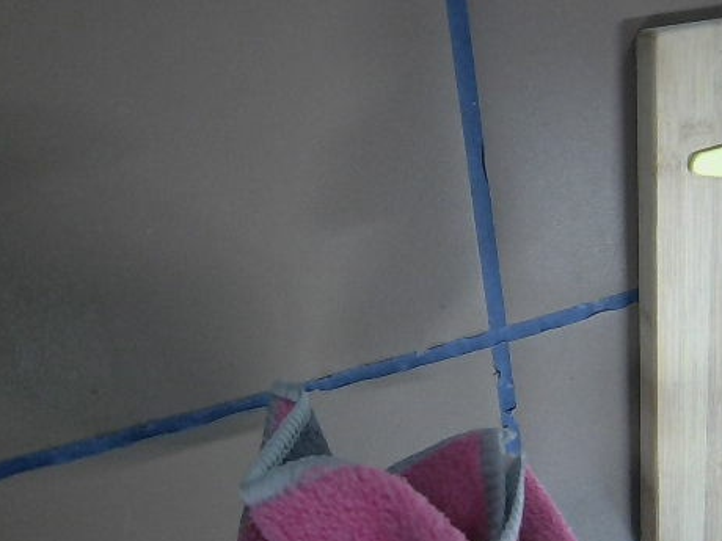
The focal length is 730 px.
What's the camera's distance to point (x=196, y=510) in mm? Answer in JSON.
=> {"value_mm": 386}
What's the camera's distance to point (x=374, y=461) in mm? Answer in JSON.
=> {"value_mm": 402}
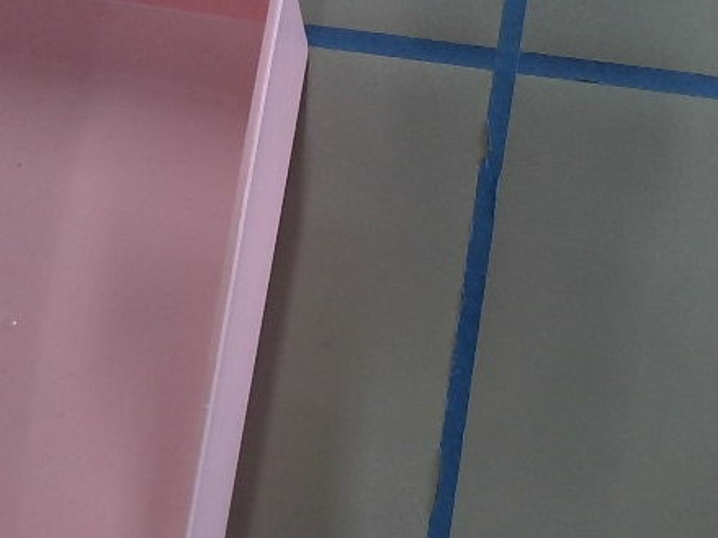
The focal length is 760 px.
What's the camera's distance to point (x=668, y=439) in mm? Answer in JSON.
=> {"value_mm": 336}
What's the camera's distance to point (x=246, y=200) in mm? Answer in JSON.
=> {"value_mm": 245}
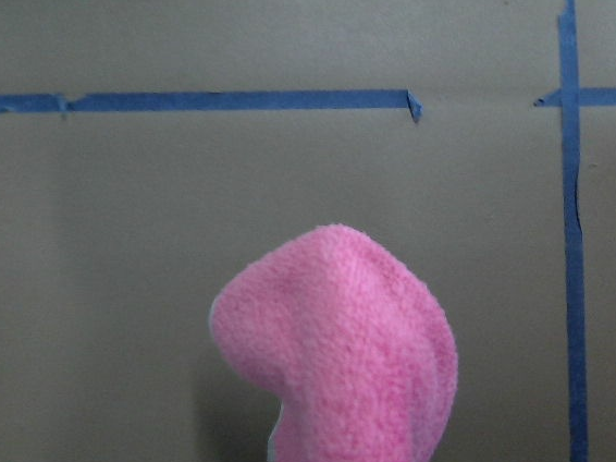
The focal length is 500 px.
What's the camera's distance to point (x=390, y=192) in mm? Answer in JSON.
=> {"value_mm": 268}
What's the camera's distance to point (x=145, y=401) in mm? Answer in JSON.
=> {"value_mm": 259}
